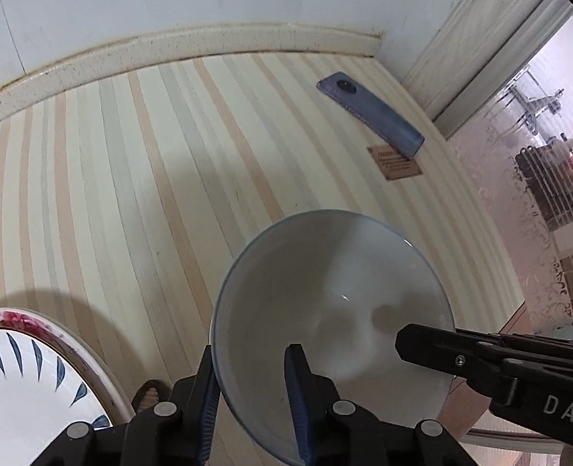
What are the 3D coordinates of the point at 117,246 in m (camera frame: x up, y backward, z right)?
(-0.009, -0.228, -0.148)

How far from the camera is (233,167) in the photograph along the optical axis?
11.57 inches

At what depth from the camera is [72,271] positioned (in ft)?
0.680

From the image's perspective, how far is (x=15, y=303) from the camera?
0.580 feet

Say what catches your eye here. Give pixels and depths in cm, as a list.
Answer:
- striped table [106, 180]: 25.1 cm
- blue-grey smartphone [369, 111]: 39.6 cm

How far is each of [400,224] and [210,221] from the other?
21.1 cm

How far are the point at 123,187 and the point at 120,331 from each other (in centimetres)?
13.8

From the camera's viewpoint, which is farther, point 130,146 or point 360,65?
point 360,65

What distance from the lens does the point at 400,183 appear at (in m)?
0.356

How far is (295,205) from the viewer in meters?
0.294

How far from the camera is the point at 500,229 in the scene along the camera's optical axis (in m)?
0.472

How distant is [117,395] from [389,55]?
0.647 m

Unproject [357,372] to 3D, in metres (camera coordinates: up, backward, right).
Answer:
(-0.077, -0.151, 0.042)

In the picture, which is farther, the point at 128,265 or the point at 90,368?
the point at 128,265

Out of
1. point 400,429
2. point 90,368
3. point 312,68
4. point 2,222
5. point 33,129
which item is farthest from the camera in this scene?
point 312,68

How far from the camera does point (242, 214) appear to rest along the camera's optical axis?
0.900 ft

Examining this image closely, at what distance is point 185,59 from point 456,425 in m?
0.576

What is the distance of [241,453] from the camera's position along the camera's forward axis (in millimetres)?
186
